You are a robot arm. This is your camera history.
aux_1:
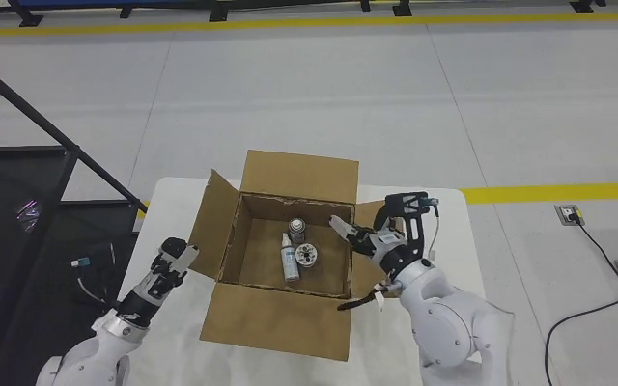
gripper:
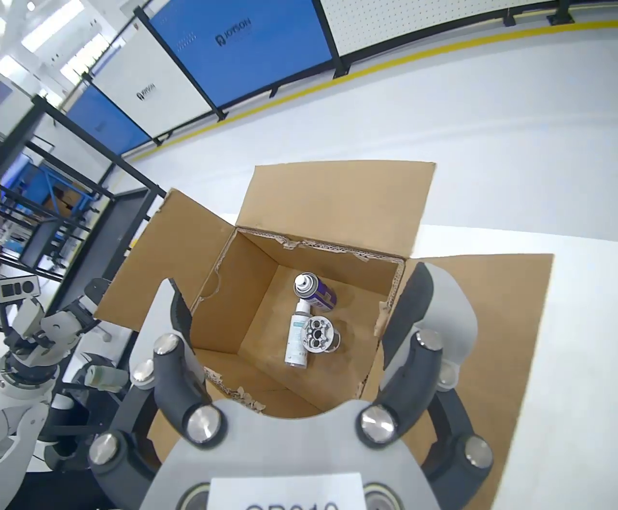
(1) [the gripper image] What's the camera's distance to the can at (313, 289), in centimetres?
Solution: 35.9cm
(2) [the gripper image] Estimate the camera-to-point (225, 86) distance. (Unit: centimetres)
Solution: 229.2cm
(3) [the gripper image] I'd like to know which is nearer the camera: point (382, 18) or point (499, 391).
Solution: Point (499, 391)
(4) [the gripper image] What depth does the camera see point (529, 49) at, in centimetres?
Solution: 113.4cm
